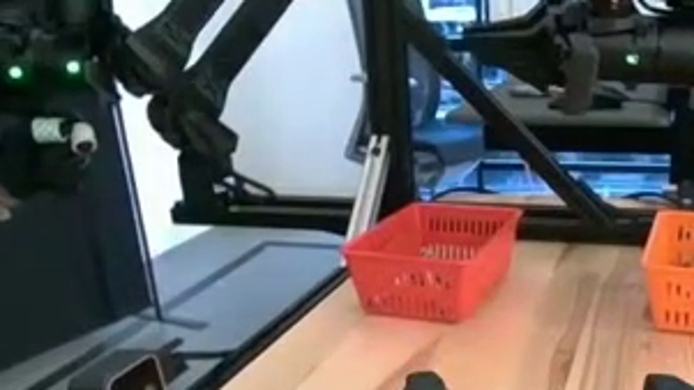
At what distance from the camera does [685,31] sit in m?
0.575

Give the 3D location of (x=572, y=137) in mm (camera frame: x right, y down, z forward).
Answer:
(362, -94, 1166)

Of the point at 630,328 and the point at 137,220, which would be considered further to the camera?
the point at 137,220

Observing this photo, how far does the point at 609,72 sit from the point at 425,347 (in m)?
0.268

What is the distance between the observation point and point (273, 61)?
3671 millimetres

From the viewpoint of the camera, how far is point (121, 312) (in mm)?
2876

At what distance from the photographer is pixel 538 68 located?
1.980ft

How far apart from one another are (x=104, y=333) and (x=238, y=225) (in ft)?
6.859

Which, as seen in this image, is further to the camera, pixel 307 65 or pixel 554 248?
pixel 307 65

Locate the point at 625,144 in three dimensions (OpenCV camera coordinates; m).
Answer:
(0.439, -0.083, 1.131)

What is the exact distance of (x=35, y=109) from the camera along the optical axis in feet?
2.236

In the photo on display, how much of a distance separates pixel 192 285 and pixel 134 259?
1.201 ft

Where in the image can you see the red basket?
[434,259]

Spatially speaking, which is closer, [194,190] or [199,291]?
[194,190]

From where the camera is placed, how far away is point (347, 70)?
3.555 metres

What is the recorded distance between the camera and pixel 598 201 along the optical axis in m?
0.742

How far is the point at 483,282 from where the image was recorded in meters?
0.607

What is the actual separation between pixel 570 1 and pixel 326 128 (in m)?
3.082
